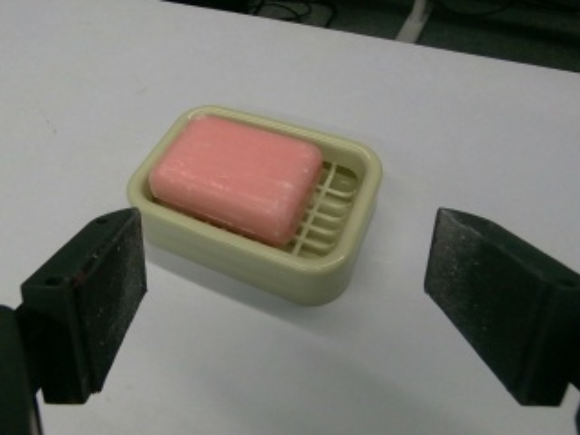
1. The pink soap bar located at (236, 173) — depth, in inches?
7.4 in, roughly.
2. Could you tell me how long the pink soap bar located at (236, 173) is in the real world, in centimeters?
close to 7.6 cm
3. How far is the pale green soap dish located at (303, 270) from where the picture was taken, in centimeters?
17.3 cm.
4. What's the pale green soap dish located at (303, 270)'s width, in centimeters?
I'd put it at 12.2 cm.
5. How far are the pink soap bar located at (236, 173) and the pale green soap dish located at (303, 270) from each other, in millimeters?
Best guess: 56 mm.
